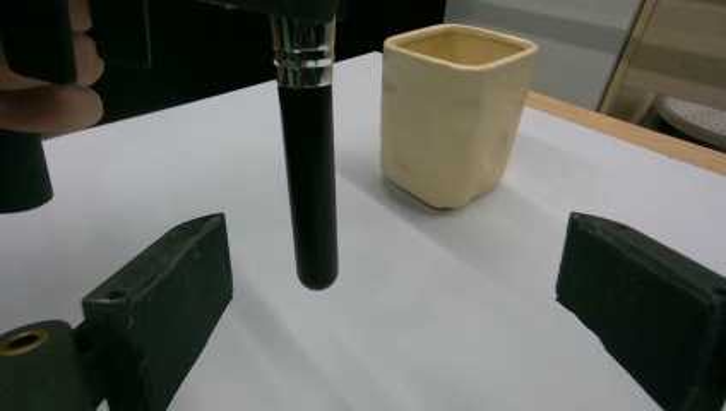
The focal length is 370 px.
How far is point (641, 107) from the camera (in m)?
1.556
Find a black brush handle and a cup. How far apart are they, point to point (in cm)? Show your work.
Black brush handle: at (305, 103), depth ~ 10.7 cm
Cup: at (458, 67), depth ~ 20.7 cm
Offset across the image ~ 8.4 cm
Depth offset = 20.7 - 10.7 = 10.0 cm
Total distance = sqrt(offset across the image**2 + depth offset**2) = sqrt(8.4**2 + 10.0**2) = 13.1 cm
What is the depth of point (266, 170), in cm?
32.5
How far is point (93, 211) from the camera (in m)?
0.282
